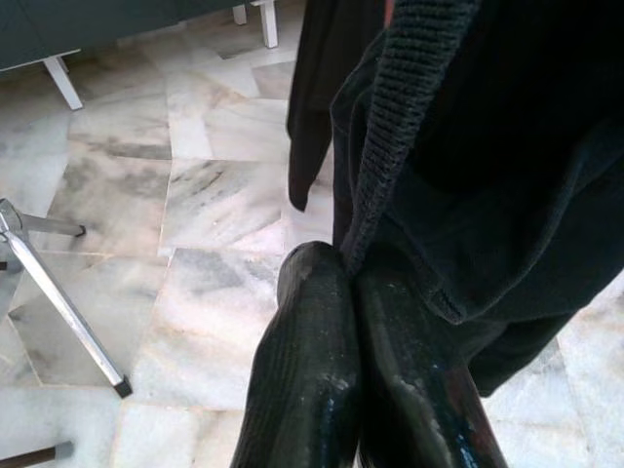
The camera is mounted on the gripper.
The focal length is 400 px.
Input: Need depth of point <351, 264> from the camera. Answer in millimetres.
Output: About 75mm
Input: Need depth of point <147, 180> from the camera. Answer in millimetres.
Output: About 1076mm
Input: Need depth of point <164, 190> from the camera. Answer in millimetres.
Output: About 1054mm
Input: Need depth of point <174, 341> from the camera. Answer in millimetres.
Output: About 809mm
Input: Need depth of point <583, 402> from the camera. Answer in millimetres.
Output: About 759mm
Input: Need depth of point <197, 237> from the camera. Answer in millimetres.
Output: About 961mm
